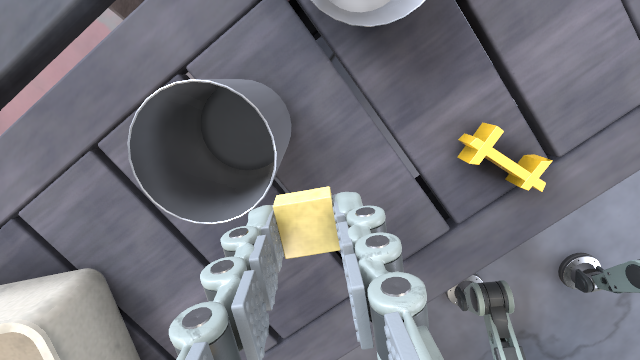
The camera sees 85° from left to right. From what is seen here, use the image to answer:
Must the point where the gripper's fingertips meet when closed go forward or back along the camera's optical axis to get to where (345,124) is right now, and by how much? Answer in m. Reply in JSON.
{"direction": "forward", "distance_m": 0.156}

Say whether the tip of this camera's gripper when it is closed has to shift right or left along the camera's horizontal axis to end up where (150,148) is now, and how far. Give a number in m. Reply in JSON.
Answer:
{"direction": "left", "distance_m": 0.097}

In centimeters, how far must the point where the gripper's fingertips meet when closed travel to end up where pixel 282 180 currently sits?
17.4

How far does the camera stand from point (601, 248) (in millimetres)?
841

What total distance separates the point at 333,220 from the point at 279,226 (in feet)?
0.079

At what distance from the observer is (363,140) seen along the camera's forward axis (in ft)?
1.009

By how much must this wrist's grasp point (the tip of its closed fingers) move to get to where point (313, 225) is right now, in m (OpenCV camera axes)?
(0.002, -0.005, 0.007)

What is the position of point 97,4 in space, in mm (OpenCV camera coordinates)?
(-188, -148, 294)

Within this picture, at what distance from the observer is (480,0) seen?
0.277 meters

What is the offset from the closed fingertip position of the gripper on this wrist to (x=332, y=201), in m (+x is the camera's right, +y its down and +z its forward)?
(0.011, -0.016, 0.010)

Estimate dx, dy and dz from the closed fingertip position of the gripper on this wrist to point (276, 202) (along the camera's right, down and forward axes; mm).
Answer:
(-14, -15, 8)

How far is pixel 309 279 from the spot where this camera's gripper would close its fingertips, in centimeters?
21.2

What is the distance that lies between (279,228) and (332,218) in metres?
0.024

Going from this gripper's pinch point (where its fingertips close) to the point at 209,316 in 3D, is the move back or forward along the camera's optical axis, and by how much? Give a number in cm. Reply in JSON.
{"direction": "back", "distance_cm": 5.7}

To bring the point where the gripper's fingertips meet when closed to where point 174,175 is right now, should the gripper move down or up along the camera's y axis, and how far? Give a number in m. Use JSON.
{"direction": "up", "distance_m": 0.028}

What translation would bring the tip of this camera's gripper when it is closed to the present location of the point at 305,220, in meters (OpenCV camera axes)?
(-0.001, -0.007, 0.007)

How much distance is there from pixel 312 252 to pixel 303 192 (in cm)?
2.8

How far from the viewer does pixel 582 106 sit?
302 millimetres

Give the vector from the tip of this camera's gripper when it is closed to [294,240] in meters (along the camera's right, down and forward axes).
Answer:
(-0.006, 0.002, 0.010)

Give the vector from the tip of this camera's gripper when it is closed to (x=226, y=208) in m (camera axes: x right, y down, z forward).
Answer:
(-0.054, -0.007, 0.072)
